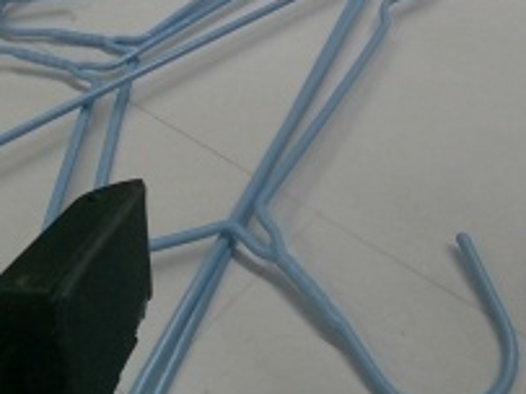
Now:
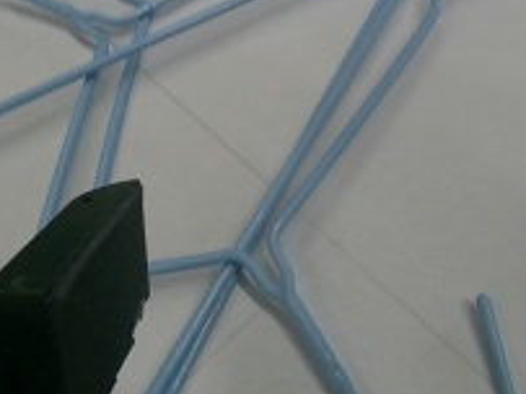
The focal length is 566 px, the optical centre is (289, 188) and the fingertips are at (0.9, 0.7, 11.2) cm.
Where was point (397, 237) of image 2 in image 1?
[377, 201]
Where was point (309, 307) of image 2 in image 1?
[301, 262]
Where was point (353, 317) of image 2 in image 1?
[344, 270]
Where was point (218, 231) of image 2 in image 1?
[211, 212]
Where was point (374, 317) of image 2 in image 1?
[364, 268]
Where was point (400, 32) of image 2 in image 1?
[356, 46]
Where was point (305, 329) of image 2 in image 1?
[300, 281]
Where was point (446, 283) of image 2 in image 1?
[428, 234]
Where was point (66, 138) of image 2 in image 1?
[64, 158]
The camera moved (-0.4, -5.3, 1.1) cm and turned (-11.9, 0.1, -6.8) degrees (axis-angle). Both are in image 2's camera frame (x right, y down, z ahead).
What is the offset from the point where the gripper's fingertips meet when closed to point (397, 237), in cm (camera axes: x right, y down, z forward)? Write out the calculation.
Match in image 1: (377, 201)
Lens distortion: small
With the camera's turn undone = (377, 201) rotated by (11.9, -0.1, 6.8) degrees = (382, 93)
Parallax in y = 93 - 237 = -144 px
Pixels from centre = 93 - 188 = -95 px
Depth = (focal length * move down - pixels from centre * move ahead) / parallax = (566 * (-5.3) - (-95) * 1.1) / (-144) = (-2999.8 - (-104.5)) / (-144) = -2895.3 / (-144) = 20.1 cm
Right of the camera = (x - centre x) * depth / focal length = (397 - 289) * 20.1 / 566 = 3.8 cm
Down from the camera = (y - centre y) * depth / focal length = (237 - 188) * 20.1 / 566 = 1.7 cm
Offset = (right, down, depth) - fingertips = (3.8, 1.7, 20.1) - (0.9, 0.7, 11.2) = (2.9, 1.0, 8.9) cm
Would closing now pinch that exact spot? no
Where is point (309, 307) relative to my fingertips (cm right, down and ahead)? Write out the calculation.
Match in image 1: (301, 262)
Lens distortion: small
With the camera's turn undone = (301, 262) rotated by (11.9, -0.1, 6.8) degrees = (298, 145)
Parallax in y = 145 - 307 = -162 px
Pixels from centre = 145 - 188 = -43 px
Depth = (focal length * move down - pixels from centre * move ahead) / parallax = (566 * (-5.3) - (-43) * 1.1) / (-162) = (-2999.8 - (-47.3)) / (-162) = -2952.5 / (-162) = 18.2 cm
Right of the camera = (x - centre x) * depth / focal length = (309 - 289) * 18.2 / 566 = 0.6 cm
Down from the camera = (y - centre y) * depth / focal length = (307 - 188) * 18.2 / 566 = 3.8 cm
Offset = (right, down, depth) - fingertips = (0.6, 3.8, 18.2) - (0.9, 0.7, 11.2) = (-0.3, 3.1, 7.0) cm
Would closing now pinch that exact spot? no
